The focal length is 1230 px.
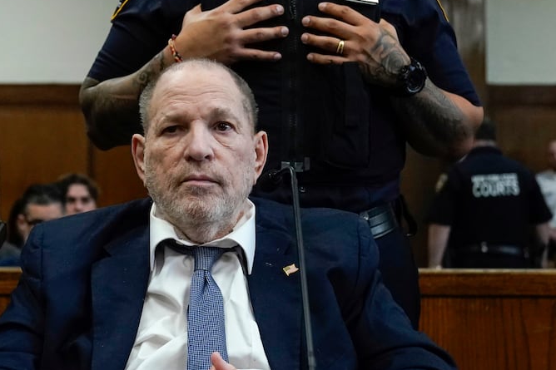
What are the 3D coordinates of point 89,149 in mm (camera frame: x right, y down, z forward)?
(-1314, -247, 8541)

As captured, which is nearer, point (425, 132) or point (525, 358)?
point (425, 132)

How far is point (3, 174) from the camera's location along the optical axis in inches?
336

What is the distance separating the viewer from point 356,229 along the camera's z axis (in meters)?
2.30

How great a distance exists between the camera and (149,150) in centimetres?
229

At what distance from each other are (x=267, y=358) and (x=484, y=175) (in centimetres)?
494

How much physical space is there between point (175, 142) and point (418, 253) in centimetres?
636

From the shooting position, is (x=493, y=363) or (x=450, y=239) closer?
(x=493, y=363)

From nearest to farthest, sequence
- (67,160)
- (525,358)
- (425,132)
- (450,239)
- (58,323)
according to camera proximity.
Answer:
(58,323), (425,132), (525,358), (450,239), (67,160)

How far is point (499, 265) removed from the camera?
685 cm

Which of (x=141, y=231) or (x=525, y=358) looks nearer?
(x=141, y=231)

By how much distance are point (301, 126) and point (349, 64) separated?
16cm

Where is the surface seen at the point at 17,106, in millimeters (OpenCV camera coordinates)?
(-1821, -543, 8494)

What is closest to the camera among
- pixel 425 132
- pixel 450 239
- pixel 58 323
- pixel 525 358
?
pixel 58 323

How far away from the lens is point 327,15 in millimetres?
2588

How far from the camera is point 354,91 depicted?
2.58m

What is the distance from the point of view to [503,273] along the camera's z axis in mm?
3515

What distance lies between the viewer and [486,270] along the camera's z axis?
3.57 metres

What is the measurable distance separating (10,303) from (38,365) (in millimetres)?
125

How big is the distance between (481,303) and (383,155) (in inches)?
39.8

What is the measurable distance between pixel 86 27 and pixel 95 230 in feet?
21.3

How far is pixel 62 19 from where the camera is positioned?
337 inches

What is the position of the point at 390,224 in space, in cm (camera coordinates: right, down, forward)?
(23, 8, 263)
